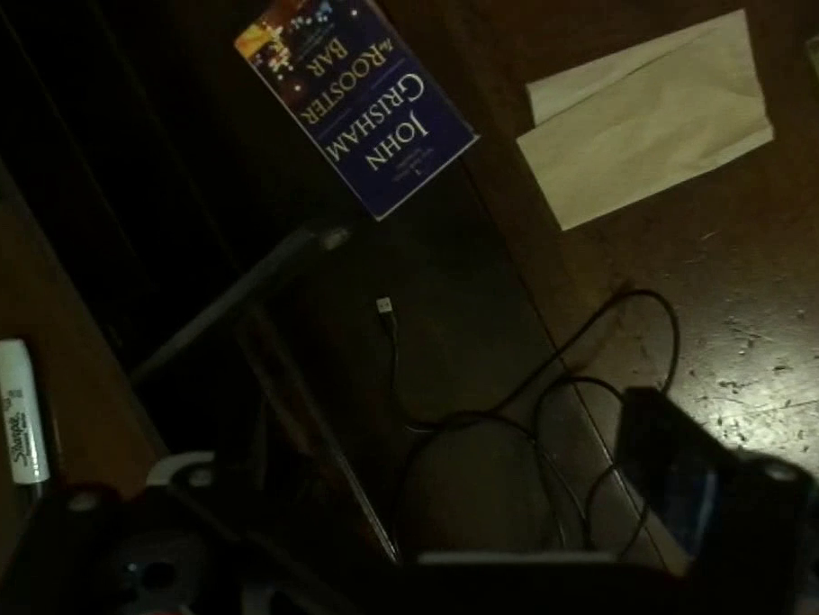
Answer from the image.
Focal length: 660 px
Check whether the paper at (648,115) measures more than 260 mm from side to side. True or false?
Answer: False.
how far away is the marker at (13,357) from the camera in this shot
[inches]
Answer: Approximately 15.0 in.
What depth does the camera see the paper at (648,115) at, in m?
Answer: Approximately 0.527 m.
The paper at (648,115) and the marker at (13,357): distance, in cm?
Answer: Approximately 49.8 cm.
